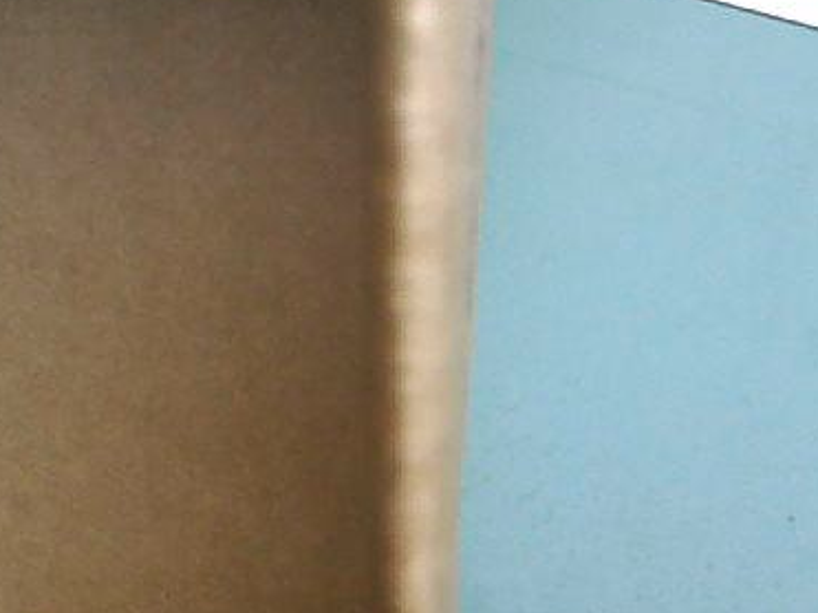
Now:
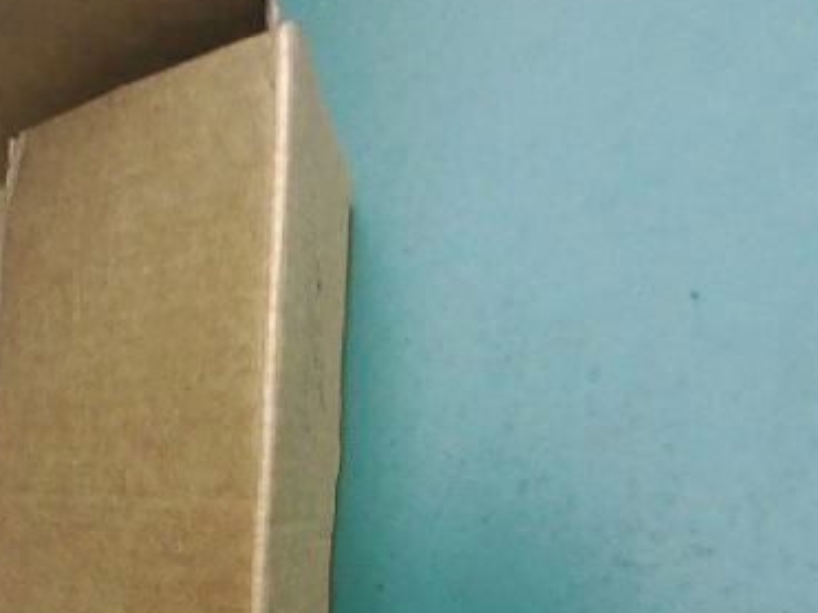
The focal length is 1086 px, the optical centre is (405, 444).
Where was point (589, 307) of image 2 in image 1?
[707, 517]
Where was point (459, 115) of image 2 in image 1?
[618, 364]
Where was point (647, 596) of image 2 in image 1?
out of view
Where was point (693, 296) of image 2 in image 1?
[786, 522]
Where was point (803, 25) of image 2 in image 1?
out of view
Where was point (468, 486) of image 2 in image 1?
out of view
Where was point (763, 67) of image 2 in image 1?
out of view
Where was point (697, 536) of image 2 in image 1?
out of view
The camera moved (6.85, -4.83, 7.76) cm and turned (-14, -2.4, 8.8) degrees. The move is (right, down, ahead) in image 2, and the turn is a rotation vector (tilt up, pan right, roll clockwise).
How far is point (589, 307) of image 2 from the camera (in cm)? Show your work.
In image 1: (707, 517)
Lens distortion: small
With the camera's turn undone = (707, 517) rotated by (14, 2.4, -8.8) degrees = (750, 197)
Disparity in x = 750 - 589 = 161 px
Pixels from centre = 750 - 405 = 345 px
Depth = (focal length * move right - pixels from centre * move ahead) / disparity = (1086 * 6.85 - 345 * 7.76) / 161 = (7439.1 - 2677.2) / 161 = 4761.9 / 161 = 29.6 cm
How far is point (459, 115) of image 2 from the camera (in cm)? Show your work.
In image 1: (618, 364)
Lens distortion: small
With the camera's turn undone = (618, 364) rotated by (14, 2.4, -8.8) degrees = (642, 47)
Disparity in x = 642 - 459 = 183 px
Pixels from centre = 642 - 405 = 237 px
Depth = (focal length * move right - pixels from centre * move ahead) / disparity = (1086 * 6.85 - 237 * 7.76) / 183 = (7439.1 - 1839.12) / 183 = 5599.98 / 183 = 30.6 cm
